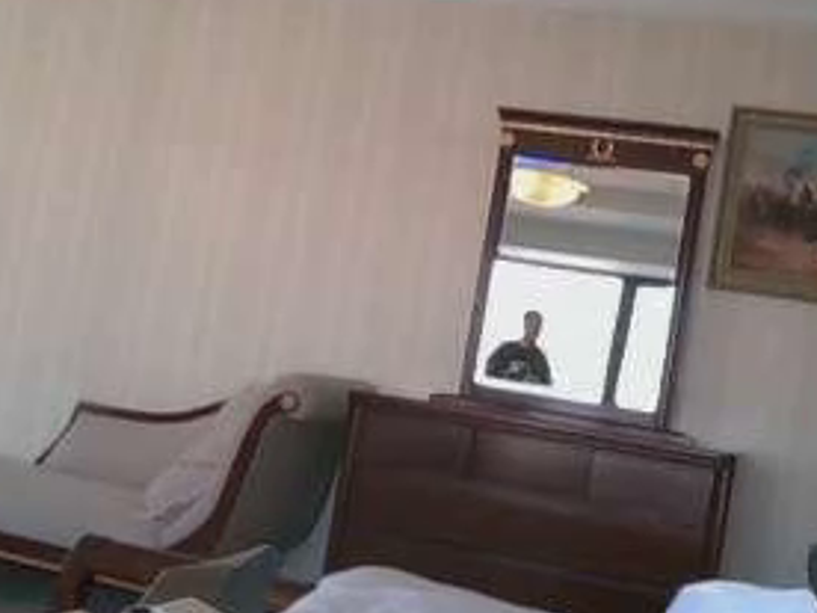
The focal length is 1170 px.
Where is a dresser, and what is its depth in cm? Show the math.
Pixel: (534, 504)
Endpoints: (345, 469), (719, 548)
Apparent span = √((719 − 345)² + (548 − 469)²) = 382 px
Actual span ≈ 112.5 cm
Distance = focal length × actual span / apparent span = 1170 × 112.5 / 382 = 344.6 cm
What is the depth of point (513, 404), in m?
3.89
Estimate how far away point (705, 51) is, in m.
3.90
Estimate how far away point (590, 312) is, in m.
3.87
